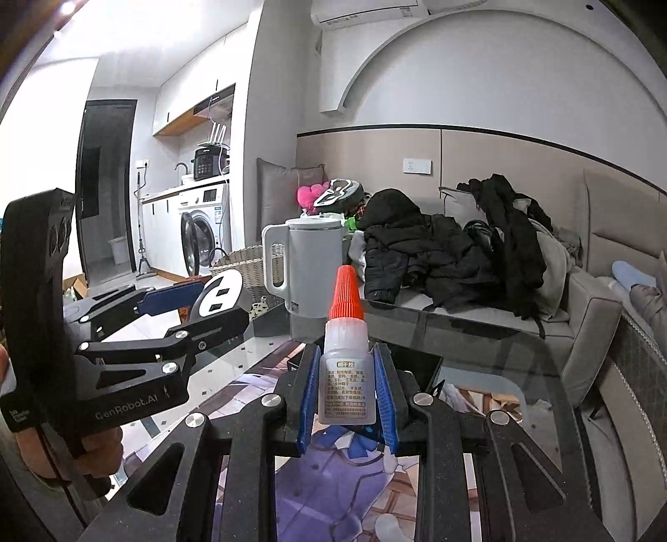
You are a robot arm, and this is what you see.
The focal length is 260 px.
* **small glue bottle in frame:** yes
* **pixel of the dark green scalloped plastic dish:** dark green scalloped plastic dish not found
